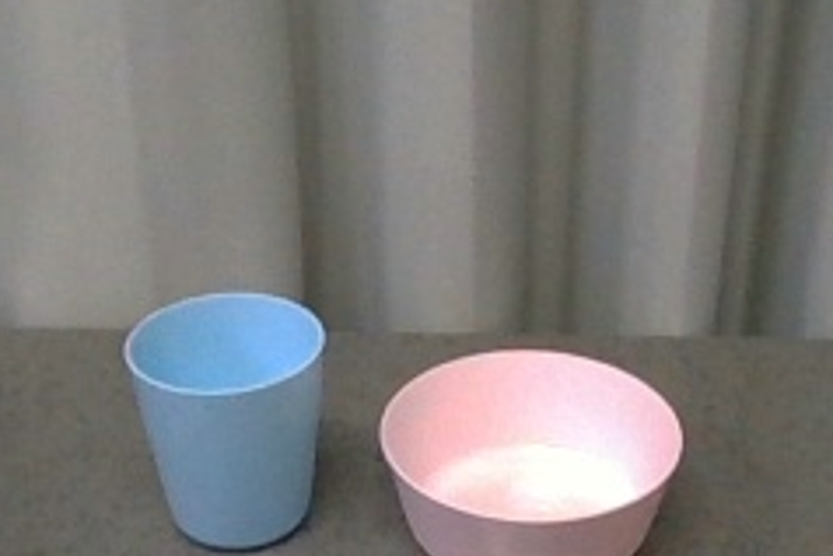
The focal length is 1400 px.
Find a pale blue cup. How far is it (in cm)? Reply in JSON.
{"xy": [229, 414], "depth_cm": 51.8}
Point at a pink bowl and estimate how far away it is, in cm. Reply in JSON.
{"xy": [526, 466], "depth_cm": 60.8}
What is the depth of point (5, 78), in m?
0.665
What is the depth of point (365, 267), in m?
0.723
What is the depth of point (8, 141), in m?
0.684
